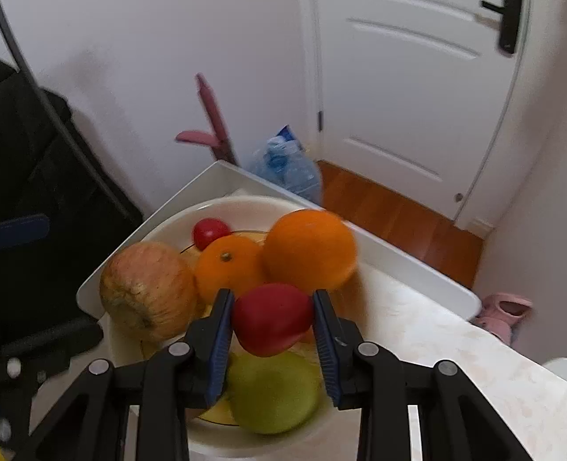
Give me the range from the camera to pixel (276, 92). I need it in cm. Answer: approx. 93.9 centimeters
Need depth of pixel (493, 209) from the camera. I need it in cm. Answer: approx. 89.0 centimeters
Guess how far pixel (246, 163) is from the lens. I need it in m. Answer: approx. 1.006 meters
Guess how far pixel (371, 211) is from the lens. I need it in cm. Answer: approx. 117.0 centimeters
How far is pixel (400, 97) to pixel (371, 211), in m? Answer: approx. 0.515 meters
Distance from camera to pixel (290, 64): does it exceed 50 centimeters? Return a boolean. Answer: true
